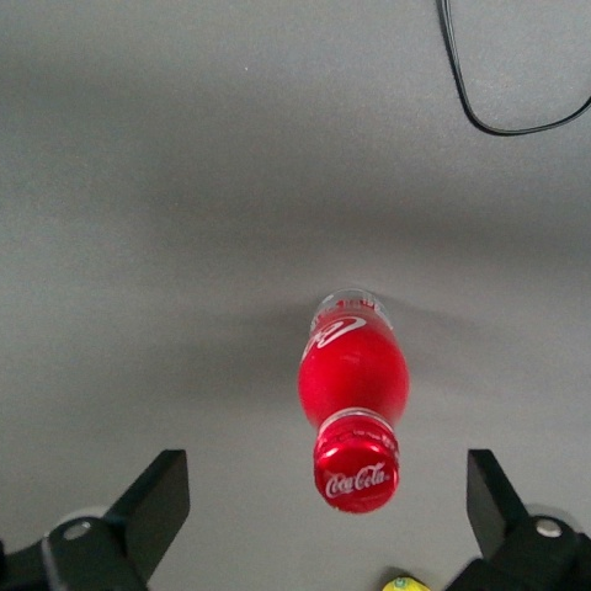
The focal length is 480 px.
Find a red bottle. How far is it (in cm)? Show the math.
Location: (352, 368)
Edge pixels: (301, 401), (405, 401)
Size in pixels = 405 - 301 = 104 px
Physical size ~ 4.4 cm
Distance = focal length * physical size / size in pixels = 480 * 4.4 / 104 = 20.3 cm
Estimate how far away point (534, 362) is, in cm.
32.7
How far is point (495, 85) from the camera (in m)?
0.292
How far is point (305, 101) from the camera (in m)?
0.291
